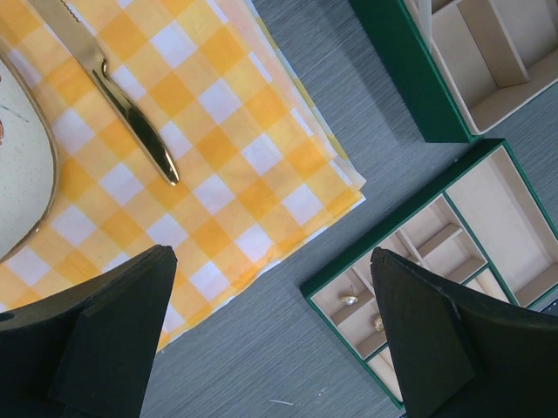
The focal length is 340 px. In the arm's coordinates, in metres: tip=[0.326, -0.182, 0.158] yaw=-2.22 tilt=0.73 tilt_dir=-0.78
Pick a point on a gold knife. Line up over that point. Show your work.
Gold knife: at (72, 32)
Spot straight below the gripper: (254, 208)
Offset right in the picture: about -0.129 m
Offset up in the picture: about 0.129 m
Picture right, in the arm's axes = (cos(yaw), sin(yaw)) = (cos(-2.22), sin(-2.22)) = (-0.605, -0.797)
Picture up, in the arm's axes = (-sin(yaw), cos(yaw)) = (0.797, -0.605)
Move = offset right * picture right + offset up * picture up = -0.129 * (-0.605, -0.797) + 0.129 * (0.797, -0.605) = (0.181, 0.025) m
New position = tip + move = (0.326, -0.182) + (0.181, 0.025) = (0.507, -0.157) m
Distance to move = sqrt(0.181^2 + 0.025^2) = 0.183 m
Lined up already (within 0.02 m)? 0.183 >= 0.02, so no
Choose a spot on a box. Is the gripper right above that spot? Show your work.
Box: at (477, 226)
Spot straight below the gripper: (254, 208)
Offset right in the picture: about 0.207 m
Offset up in the picture: about -0.023 m
Picture right, in the arm's axes = (cos(yaw), sin(yaw)) = (cos(-2.22), sin(-2.22)) = (-0.605, -0.797)
Picture up, in the arm's axes = (-sin(yaw), cos(yaw)) = (0.797, -0.605)
Move = offset right * picture right + offset up * picture up = 0.207 * (-0.605, -0.797) + (-0.023) * (0.797, -0.605) = (-0.144, -0.151) m
New position = tip + move = (0.326, -0.182) + (-0.144, -0.151) = (0.182, -0.333) m
Distance to move = sqrt((-0.144)^2 + (-0.151)^2) = 0.209 m
Lined up (within 0.02 m)? 0.209 >= 0.02, so no
